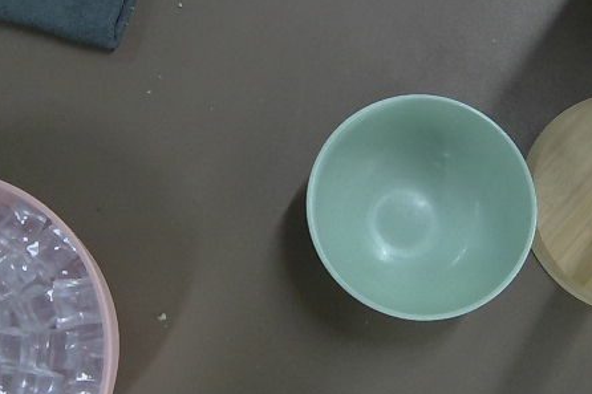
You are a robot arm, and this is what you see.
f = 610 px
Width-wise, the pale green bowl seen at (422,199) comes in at one hundred thirty-four millimetres.
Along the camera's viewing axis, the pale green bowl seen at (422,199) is four hundred five millimetres out.
